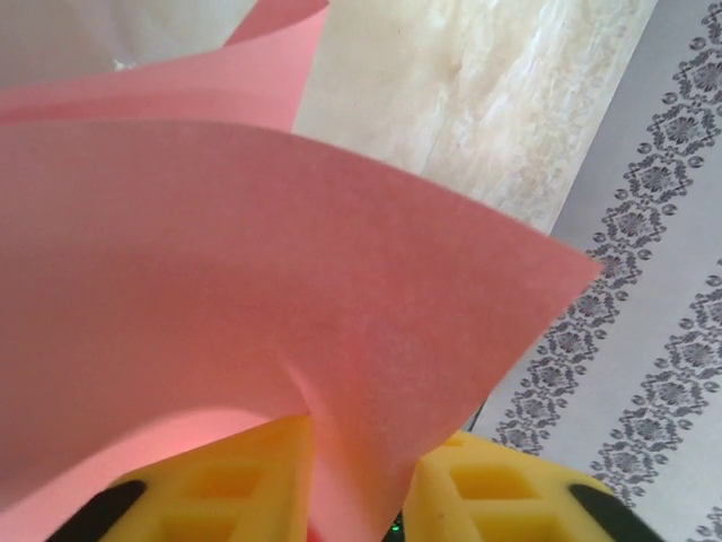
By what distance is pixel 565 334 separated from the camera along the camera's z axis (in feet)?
2.05

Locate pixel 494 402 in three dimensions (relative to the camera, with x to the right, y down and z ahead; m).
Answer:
(0.223, 0.202, 0.701)

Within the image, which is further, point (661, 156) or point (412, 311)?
point (661, 156)

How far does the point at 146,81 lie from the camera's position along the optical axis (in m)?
0.08

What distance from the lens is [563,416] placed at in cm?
64.6

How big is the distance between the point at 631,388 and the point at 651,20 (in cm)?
45.7

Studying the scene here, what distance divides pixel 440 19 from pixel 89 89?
0.12m

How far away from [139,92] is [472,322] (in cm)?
7.3

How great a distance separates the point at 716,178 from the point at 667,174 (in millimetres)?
48

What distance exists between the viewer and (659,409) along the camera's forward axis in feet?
1.89

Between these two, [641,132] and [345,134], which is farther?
[641,132]

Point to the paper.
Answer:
(282, 281)

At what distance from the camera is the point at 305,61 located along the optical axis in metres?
0.11

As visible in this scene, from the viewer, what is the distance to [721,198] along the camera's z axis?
510mm

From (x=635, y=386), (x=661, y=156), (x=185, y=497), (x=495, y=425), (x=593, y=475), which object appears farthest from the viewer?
(x=495, y=425)

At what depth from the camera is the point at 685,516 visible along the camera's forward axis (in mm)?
579

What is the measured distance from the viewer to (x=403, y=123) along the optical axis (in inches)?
6.38

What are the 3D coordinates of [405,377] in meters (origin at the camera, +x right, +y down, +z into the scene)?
(0.009, 0.019, 0.081)
